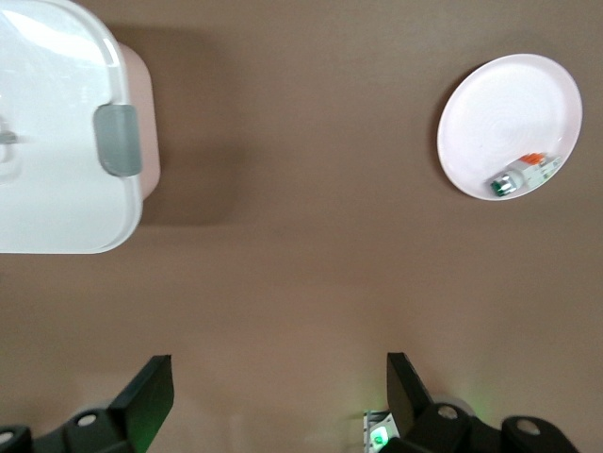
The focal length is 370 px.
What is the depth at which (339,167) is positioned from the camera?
503 millimetres

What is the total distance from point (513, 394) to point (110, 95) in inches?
29.82

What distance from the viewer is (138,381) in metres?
0.125

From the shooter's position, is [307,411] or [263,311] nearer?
[263,311]

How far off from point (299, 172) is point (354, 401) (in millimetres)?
422

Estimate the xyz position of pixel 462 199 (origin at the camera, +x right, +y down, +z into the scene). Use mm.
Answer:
(226, -40, 519)

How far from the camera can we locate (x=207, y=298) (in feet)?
1.879

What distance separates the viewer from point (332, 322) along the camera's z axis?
0.589 meters

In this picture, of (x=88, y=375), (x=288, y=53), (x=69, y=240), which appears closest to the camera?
(x=69, y=240)

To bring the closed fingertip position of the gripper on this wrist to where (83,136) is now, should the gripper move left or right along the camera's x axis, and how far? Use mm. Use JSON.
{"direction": "left", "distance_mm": 195}

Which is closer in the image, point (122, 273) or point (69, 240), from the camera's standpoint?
point (69, 240)

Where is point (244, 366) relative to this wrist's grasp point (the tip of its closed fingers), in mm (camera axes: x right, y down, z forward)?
(-90, 175, 453)

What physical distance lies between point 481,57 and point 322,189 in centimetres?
26.2

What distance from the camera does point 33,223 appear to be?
1.207ft

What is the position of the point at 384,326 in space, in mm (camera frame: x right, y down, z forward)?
(132, 159, 591)

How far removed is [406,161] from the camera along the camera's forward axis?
50.1 centimetres

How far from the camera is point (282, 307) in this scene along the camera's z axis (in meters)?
0.578

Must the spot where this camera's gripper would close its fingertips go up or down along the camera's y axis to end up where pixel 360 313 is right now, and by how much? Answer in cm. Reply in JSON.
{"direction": "down", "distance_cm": 7.7}

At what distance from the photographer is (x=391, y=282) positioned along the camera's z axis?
0.564 meters

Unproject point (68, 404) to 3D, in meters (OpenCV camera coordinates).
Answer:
(-0.422, 0.316, 0.647)

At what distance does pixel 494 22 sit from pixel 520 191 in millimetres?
217

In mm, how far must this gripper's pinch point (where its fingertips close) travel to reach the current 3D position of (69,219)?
311

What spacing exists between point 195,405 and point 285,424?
6.53 inches

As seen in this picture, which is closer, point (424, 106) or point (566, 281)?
point (424, 106)

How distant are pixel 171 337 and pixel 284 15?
50.3cm

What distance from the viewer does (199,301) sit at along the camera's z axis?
575 mm

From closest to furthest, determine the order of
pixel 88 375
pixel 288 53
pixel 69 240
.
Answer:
pixel 69 240 → pixel 288 53 → pixel 88 375
